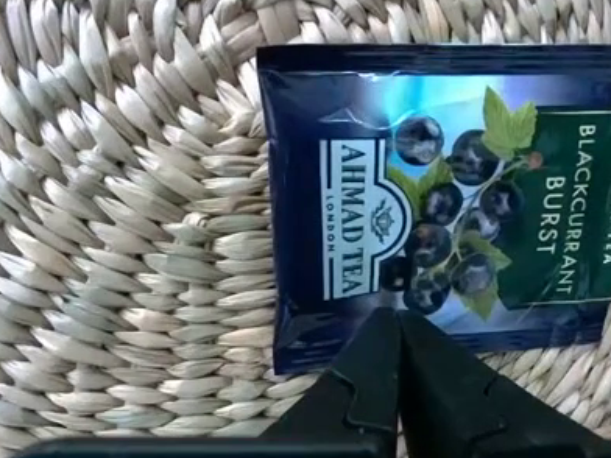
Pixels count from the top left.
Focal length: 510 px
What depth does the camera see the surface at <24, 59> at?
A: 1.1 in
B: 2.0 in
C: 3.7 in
C
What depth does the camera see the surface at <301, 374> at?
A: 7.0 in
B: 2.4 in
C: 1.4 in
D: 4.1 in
D
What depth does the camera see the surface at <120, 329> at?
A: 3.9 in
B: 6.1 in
A
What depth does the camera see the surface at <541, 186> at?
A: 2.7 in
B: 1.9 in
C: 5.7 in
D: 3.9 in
D
